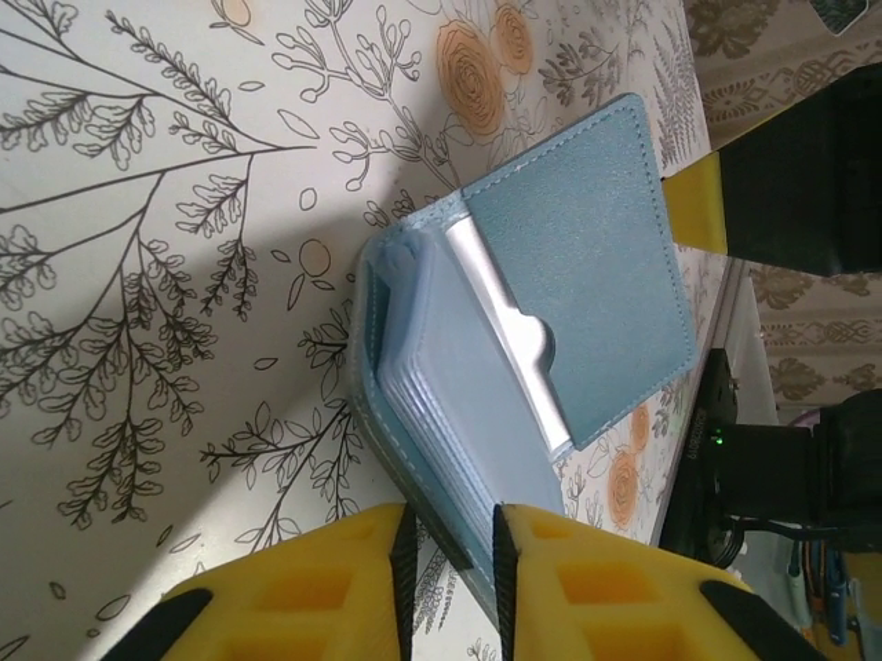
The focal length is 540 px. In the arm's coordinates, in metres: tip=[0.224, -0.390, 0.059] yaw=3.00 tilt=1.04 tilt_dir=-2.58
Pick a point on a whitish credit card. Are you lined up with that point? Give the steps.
Whitish credit card: pixel (511, 331)
Going straight down, the gripper lands at: (411, 520)
Offset right in the image ≈ 0.058 m
Offset up in the image ≈ 0.043 m
Image right, in the arm's axes = (cos(yaw), sin(yaw)) = (cos(3.00), sin(3.00)) = (-0.990, 0.141)
Image up, in the arm's axes = (-sin(yaw), cos(yaw)) = (-0.141, -0.990)
Move = offset right × image right + offset up × image up = 0.058 × (-0.990, 0.141) + 0.043 × (-0.141, -0.990) = (-0.063, -0.034) m
Goal = tip + move = (0.224, -0.390) + (-0.063, -0.034) = (0.161, -0.424) m
Distance to move = √((-0.063)² + (-0.034)²) = 0.072 m
Lined up (within 0.02 m)? 0.072 ≥ 0.02, so no
